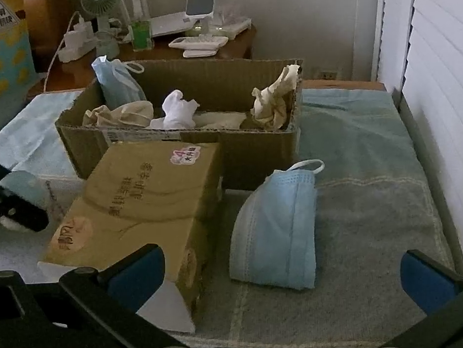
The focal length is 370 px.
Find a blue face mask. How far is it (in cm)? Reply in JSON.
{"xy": [273, 244], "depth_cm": 23.5}
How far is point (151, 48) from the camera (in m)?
0.805
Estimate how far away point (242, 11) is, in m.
0.931
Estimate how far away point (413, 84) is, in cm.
44.0
